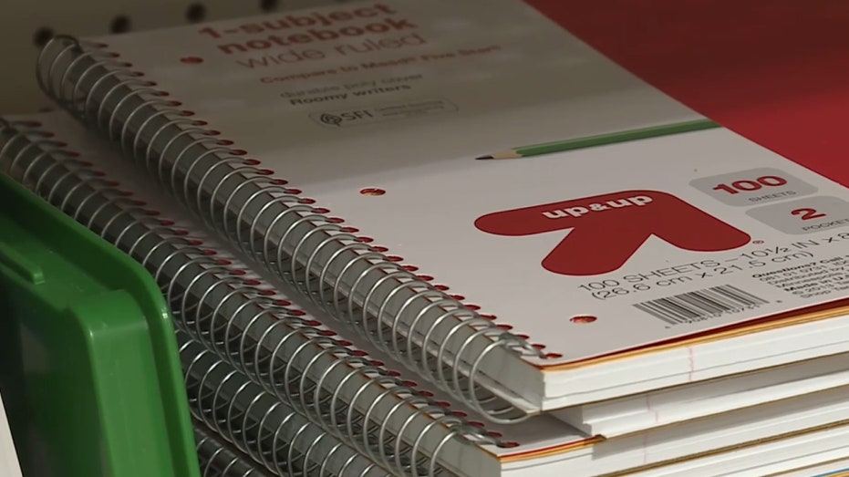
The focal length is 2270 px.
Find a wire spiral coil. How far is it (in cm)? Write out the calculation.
Pixel: (281, 225)
Opposite edges: (44, 50), (525, 415)
Size in the image = √((525 − 44)² + (415 − 50)²) = 604 px
Physical size ≈ 20.1 cm
Depth = focal length × physical size ÷ size in the image = 2270 × 20.1 ÷ 604 = 75.5 cm
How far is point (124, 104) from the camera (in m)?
0.844
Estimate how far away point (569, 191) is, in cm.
78.0
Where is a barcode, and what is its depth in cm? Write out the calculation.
Pixel: (700, 305)
Opposite edges: (634, 305), (767, 301)
Size in the image = √((767 − 634)² + (305 − 301)²) = 133 px
Physical size ≈ 4.0 cm
Depth = focal length × physical size ÷ size in the image = 2270 × 4.0 ÷ 133 = 68.3 cm
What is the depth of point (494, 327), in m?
0.676
